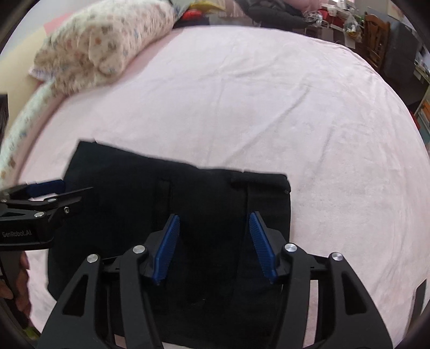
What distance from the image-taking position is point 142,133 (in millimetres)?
281

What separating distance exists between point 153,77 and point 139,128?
22.0 centimetres

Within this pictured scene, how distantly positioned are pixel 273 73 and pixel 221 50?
0.732 feet

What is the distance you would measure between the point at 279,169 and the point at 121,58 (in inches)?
21.23

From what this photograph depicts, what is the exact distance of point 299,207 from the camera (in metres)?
0.191

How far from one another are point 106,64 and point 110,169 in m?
0.440

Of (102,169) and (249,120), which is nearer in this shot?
(102,169)

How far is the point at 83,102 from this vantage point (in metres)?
0.398

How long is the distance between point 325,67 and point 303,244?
56.3cm

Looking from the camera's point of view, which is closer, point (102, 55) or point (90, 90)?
point (102, 55)

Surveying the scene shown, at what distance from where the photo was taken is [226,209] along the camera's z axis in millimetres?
125

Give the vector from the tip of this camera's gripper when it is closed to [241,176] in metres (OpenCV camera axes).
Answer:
(0.021, -0.035, 0.006)

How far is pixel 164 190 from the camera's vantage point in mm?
136

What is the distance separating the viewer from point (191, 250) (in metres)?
0.120

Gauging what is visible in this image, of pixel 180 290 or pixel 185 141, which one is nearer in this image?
pixel 180 290

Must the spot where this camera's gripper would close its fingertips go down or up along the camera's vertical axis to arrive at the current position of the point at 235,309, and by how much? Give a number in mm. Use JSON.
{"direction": "down", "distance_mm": 74}

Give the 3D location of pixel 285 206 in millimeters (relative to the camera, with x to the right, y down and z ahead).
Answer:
(61, 28, 133)

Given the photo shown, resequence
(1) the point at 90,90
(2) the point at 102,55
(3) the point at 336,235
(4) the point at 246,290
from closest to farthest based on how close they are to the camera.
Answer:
(4) the point at 246,290 < (3) the point at 336,235 < (2) the point at 102,55 < (1) the point at 90,90

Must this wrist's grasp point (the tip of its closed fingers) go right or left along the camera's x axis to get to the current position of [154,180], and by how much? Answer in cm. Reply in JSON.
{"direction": "left", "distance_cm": 5.4}

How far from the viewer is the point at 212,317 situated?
10.4 cm

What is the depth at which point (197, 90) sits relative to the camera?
331 mm

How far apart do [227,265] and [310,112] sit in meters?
0.306

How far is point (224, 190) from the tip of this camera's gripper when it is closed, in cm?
2.5

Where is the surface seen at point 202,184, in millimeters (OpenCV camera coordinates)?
(-10, 8, 133)

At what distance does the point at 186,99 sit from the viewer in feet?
1.040

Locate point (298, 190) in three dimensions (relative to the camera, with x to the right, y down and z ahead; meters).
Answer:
(0.111, 0.020, 0.203)

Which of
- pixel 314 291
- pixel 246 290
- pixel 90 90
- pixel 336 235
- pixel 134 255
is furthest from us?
pixel 90 90
